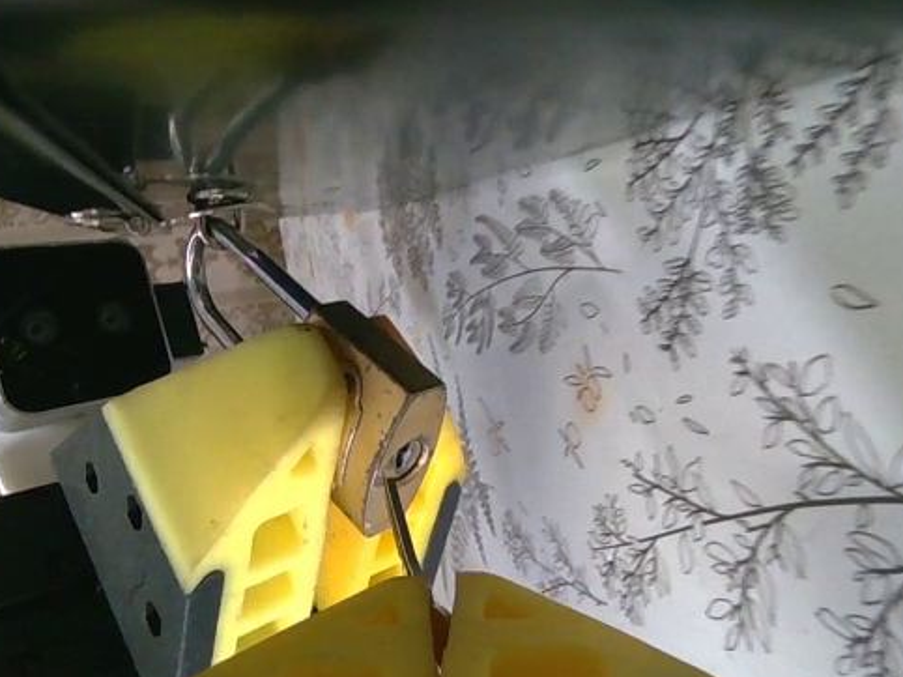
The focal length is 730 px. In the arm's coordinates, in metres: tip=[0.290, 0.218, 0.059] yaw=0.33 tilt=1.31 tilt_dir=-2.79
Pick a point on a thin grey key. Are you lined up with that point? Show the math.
Thin grey key: pixel (406, 535)
Where the gripper would land if lowered straight down: (750, 540)
Error right in the picture ~ -0.027 m
Error up in the picture ~ -0.010 m
Picture right, in the arm's axes = (cos(yaw), sin(yaw)) = (cos(0.33), sin(0.33)) = (0.946, 0.324)
Picture up, in the arm's axes = (-sin(yaw), cos(yaw)) = (-0.324, 0.946)
Move = error right * picture right + error up * picture up = -0.027 * (0.946, 0.324) + (-0.010) * (-0.324, 0.946) = (-0.022, -0.018) m
New position = tip + move = (0.290, 0.218) + (-0.022, -0.018) = (0.268, 0.200) m
Distance to move = sqrt((-0.022)**2 + (-0.018)**2) = 0.028 m
Lined up (within 0.02 m)? 0.028 >= 0.02, so no
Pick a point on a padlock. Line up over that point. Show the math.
Padlock: pixel (382, 417)
Where the gripper would land if lowered straight down: (750, 540)
Error right in the picture ~ -0.025 m
Error up in the picture ~ 0.015 m
Picture right, in the arm's axes = (cos(yaw), sin(yaw)) = (cos(0.33), sin(0.33)) = (0.946, 0.324)
Picture up, in the arm's axes = (-sin(yaw), cos(yaw)) = (-0.324, 0.946)
Move = error right * picture right + error up * picture up = -0.025 * (0.946, 0.324) + 0.015 * (-0.324, 0.946) = (-0.029, 0.006) m
New position = tip + move = (0.290, 0.218) + (-0.029, 0.006) = (0.261, 0.224) m
Distance to move = sqrt((-0.029)**2 + 0.006**2) = 0.030 m
Lined up already (within 0.02 m)? 0.030 >= 0.02, so no
